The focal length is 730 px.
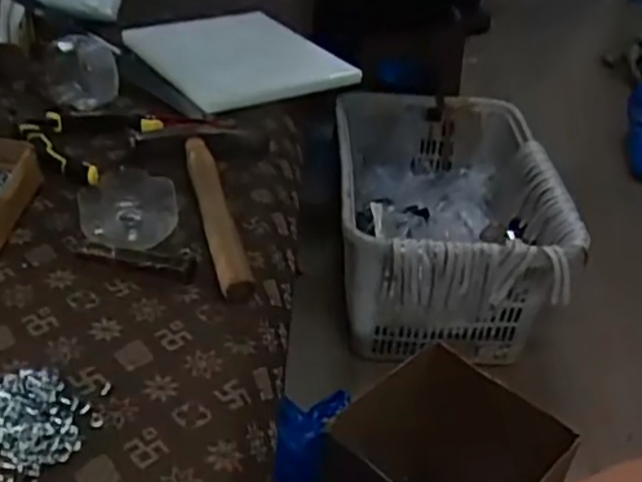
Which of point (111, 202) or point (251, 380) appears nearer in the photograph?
point (251, 380)

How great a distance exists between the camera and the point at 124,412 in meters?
0.445

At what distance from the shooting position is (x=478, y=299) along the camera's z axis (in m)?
1.403

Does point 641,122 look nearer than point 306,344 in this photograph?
No

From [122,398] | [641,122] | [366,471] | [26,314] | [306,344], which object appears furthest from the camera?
[641,122]

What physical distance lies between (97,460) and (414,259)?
96.5cm

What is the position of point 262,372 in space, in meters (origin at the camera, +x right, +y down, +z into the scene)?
(-0.039, 0.089, 0.496)

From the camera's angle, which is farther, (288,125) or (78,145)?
(288,125)

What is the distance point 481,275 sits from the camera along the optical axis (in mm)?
1364

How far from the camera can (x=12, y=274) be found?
53.3cm

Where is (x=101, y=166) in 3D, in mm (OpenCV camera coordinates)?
(-195, -67, 649)

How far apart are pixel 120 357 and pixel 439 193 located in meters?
1.415

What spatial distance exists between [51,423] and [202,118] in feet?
1.290

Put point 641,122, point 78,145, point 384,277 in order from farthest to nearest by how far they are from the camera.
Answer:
point 641,122 > point 384,277 > point 78,145

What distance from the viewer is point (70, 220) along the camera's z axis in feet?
1.921

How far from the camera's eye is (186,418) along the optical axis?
0.445m

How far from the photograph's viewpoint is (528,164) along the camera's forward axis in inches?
63.86

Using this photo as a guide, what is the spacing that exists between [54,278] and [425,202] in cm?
124.7

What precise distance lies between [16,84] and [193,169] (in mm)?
260

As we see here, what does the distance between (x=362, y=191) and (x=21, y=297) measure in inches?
51.43

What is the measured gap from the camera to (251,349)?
1.646 feet

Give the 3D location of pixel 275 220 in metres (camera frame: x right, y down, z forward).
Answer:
(-0.039, -0.018, 0.637)

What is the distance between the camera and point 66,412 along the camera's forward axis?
437 mm
